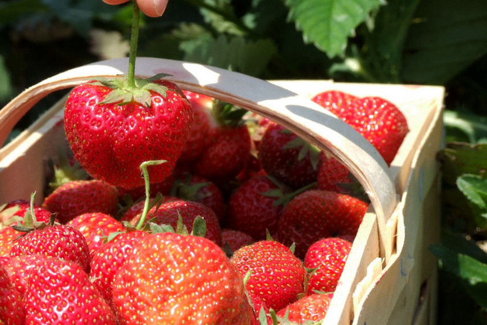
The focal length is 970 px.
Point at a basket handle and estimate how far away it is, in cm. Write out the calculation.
Position in the image: (227, 91)
Endpoints: (9, 101), (381, 157)
Size in pixels = √((381 − 9)² + (157 − 101)²) = 376 px
Real size ≈ 12.5 cm
Distance = focal length × real size / size in pixels = 970 × 12.5 / 376 = 32.2 cm
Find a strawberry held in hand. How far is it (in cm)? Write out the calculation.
Position in the image: (127, 124)
Endpoints: (95, 177), (157, 74)
Size in pixels = √((157 − 95)² + (177 − 74)²) = 120 px
Real size ≈ 3.9 cm
Distance = focal length × real size / size in pixels = 970 × 3.9 / 120 = 31.5 cm
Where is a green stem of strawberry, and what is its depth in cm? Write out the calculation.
Position in the image: (133, 46)
Endpoints: (130, 88), (136, 1)
Size in pixels = √((136 − 130)² + (88 − 1)²) = 87 px
Real size ≈ 2.8 cm
Distance = focal length × real size / size in pixels = 970 × 2.8 / 87 = 31.2 cm
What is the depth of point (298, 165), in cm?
39.7
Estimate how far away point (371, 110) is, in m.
0.394
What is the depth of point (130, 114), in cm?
31.1
